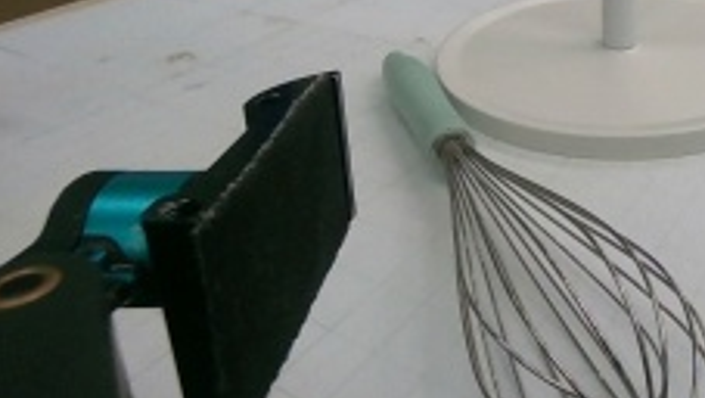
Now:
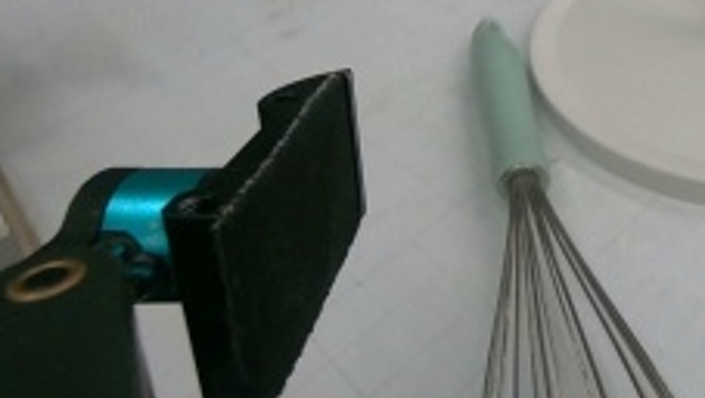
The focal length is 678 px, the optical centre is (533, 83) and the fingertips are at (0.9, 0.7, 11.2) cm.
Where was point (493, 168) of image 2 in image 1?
[420, 148]
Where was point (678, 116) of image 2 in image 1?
[575, 98]
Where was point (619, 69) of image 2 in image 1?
[519, 75]
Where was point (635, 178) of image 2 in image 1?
[545, 148]
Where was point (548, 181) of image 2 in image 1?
[473, 148]
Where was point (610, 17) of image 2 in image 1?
[504, 43]
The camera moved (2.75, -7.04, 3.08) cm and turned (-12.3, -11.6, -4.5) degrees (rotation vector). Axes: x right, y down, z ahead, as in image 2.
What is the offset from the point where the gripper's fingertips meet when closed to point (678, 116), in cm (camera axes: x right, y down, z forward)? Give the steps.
Match in image 1: (575, 98)
Lens distortion: small
Corrected for the turn = (575, 98) rotated by (12.3, 11.6, 4.5) degrees = (724, -42)
Parallax in y = -42 - 116 = -158 px
Pixels from centre = -42 - 83 = -125 px
Depth = (focal length × move down - pixels from centre × move ahead) / parallax = (678 × (-7.04) - (-125) × 3.08) / (-158) = (-4773.12 - (-385)) / (-158) = -4388.12 / (-158) = 27.8 cm
Right of the camera = (x - centre x) × depth / focal length = (678 - 533) × 27.8 / 678 = 5.9 cm
Down from the camera = (y - centre y) × depth / focal length = (116 - 83) × 27.8 / 678 = 1.4 cm
Offset = (right, down, depth) - fingertips = (5.9, 1.4, 27.8) - (0.9, 0.7, 11.2) = (5.0, 0.7, 16.6) cm
Would closing now pinch that exact spot? no
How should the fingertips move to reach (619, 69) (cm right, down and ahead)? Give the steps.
Match in image 1: (519, 75)
Lens distortion: small
Corrected for the turn = (519, 75) rotated by (12.3, 11.6, 4.5) degrees = (666, -71)
Parallax in y = -71 - 69 = -140 px
Pixels from centre = -71 - 83 = -154 px
Depth = (focal length × move down - pixels from centre × move ahead) / parallax = (678 × (-7.04) - (-154) × 3.08) / (-140) = (-4773.12 - (-474.32)) / (-140) = -4298.8 / (-140) = 30.7 cm
Right of the camera = (x - centre x) × depth / focal length = (619 - 533) × 30.7 / 678 = 3.9 cm
Down from the camera = (y - centre y) × depth / focal length = (69 - 83) × 30.7 / 678 = -0.6 cm
Offset = (right, down, depth) - fingertips = (3.9, -0.6, 30.7) - (0.9, 0.7, 11.2) = (3.0, -1.3, 19.5) cm
Would closing now pinch that exact spot? no
